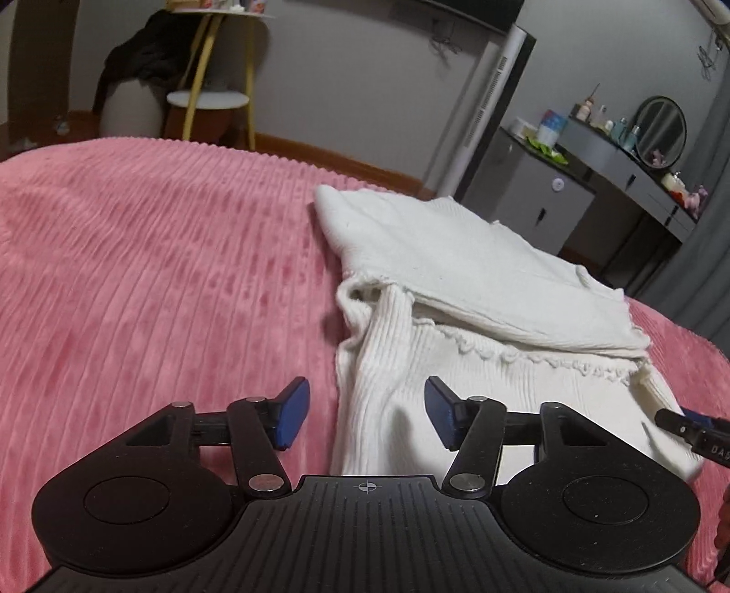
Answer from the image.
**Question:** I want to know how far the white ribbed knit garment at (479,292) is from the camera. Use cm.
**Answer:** 27.6 centimetres

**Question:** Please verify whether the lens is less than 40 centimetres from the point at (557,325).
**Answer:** yes

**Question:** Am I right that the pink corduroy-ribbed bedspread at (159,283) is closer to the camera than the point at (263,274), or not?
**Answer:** yes

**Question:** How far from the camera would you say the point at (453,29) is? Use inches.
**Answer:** 45.1 inches

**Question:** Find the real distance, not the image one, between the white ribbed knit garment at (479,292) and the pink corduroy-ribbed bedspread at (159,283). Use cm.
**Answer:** 24.6 centimetres

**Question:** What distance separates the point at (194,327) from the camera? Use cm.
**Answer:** 18.9 centimetres

